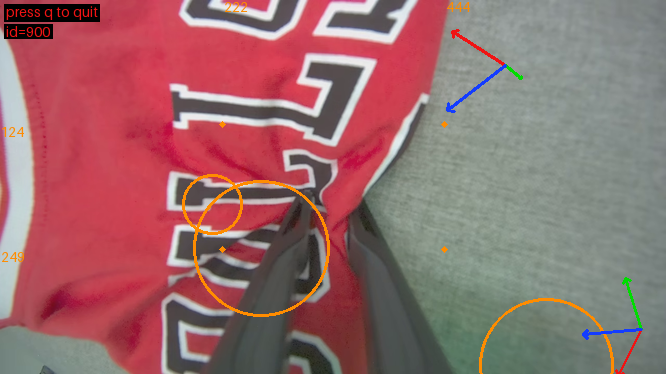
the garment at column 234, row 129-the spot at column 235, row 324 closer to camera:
the spot at column 235, row 324
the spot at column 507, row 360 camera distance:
8.2 centimeters
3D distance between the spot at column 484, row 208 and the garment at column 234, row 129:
8.6 centimeters
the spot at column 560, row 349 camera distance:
7.8 centimeters
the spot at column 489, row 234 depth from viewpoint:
8.3 centimeters
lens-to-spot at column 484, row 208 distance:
8.3 centimeters
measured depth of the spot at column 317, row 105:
7.5 centimeters
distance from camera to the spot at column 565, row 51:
8.0 centimeters
